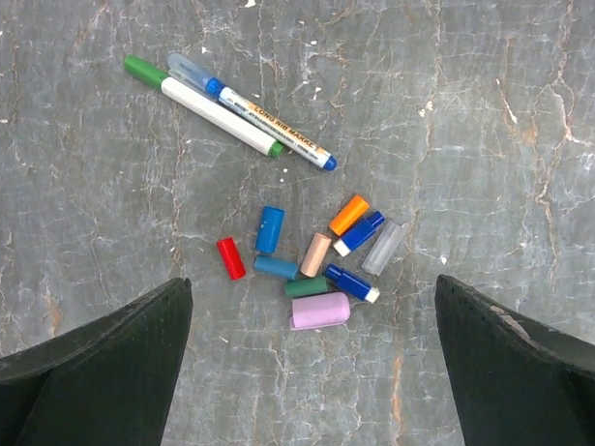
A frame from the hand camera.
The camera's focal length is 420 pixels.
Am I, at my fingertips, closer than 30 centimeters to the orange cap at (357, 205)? Yes
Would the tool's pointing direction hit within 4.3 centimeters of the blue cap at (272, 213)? No
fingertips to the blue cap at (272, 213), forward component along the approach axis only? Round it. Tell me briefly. Close to 12 centimeters.
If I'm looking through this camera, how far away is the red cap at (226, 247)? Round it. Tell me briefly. The depth is 30 centimeters.
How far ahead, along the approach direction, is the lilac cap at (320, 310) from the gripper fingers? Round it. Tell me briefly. 6 centimeters ahead.
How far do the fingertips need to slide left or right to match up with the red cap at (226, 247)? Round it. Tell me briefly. 6 centimeters left, more or less.
